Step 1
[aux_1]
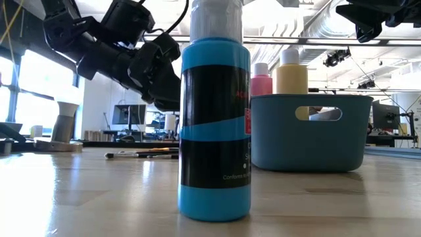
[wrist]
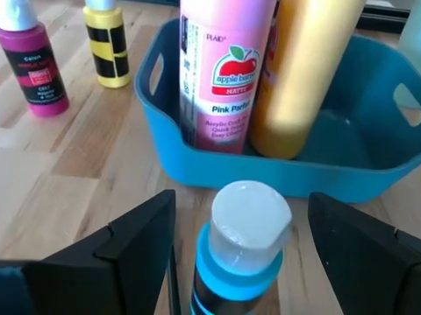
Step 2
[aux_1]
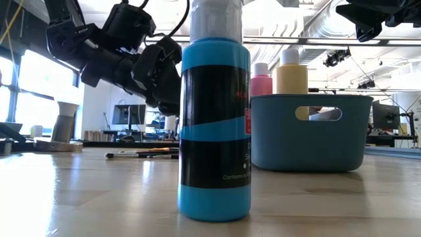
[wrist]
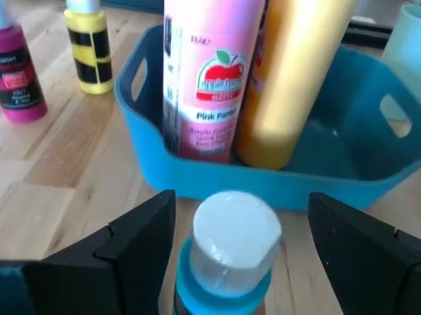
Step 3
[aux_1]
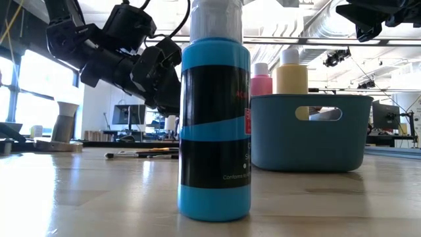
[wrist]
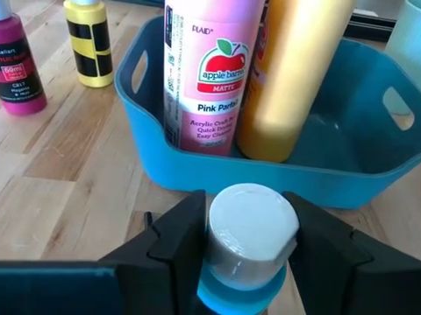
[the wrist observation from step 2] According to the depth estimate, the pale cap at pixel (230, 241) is 7.8 centimeters from the camera.
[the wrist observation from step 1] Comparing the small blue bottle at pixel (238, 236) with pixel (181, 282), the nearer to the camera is the small blue bottle at pixel (238, 236).
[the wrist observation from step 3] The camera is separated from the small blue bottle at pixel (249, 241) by 7.5 centimeters.
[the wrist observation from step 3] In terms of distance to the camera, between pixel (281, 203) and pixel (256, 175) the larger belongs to pixel (256, 175).
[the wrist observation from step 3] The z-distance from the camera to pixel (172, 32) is 13.8 centimeters.
